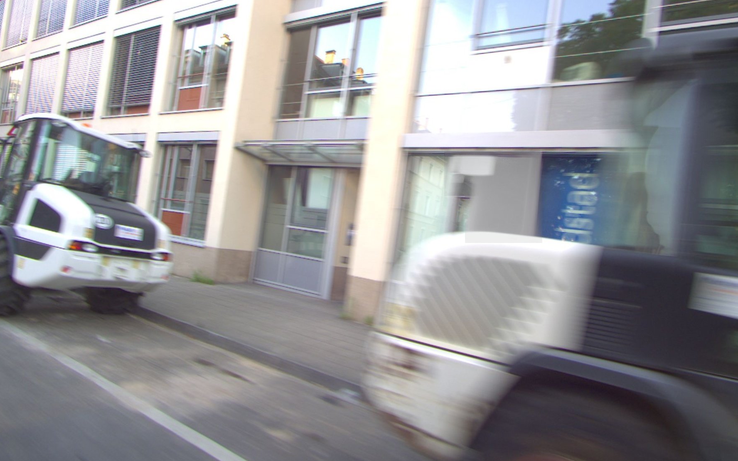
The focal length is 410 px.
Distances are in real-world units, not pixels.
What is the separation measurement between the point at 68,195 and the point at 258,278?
5.60 m

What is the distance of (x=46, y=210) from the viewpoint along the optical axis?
4.88 metres

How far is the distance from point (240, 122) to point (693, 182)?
9.29 metres

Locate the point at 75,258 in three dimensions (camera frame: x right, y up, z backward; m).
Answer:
(-3.34, -0.31, -4.65)

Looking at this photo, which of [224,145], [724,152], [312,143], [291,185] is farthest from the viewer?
[291,185]

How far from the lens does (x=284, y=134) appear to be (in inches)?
406

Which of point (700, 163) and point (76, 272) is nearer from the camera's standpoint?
point (700, 163)

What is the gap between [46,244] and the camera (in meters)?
4.67

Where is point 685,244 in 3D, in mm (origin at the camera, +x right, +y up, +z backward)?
(1338, -59, -1734)

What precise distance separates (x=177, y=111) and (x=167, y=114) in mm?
279

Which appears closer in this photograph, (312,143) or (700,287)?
(700,287)

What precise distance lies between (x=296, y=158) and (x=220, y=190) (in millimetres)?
1888

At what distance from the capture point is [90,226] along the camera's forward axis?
15.8 ft

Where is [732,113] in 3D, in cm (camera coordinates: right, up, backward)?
(150, 46, -170)

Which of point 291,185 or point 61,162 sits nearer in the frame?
point 61,162

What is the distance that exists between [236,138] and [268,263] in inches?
117

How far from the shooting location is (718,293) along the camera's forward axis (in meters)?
1.63

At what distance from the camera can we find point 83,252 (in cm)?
470

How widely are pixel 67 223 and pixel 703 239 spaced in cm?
569

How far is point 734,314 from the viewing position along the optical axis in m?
1.61

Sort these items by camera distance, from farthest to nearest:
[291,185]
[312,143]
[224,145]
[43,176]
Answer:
1. [291,185]
2. [224,145]
3. [312,143]
4. [43,176]

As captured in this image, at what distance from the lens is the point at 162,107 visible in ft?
36.8

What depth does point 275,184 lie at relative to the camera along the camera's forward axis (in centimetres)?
1088
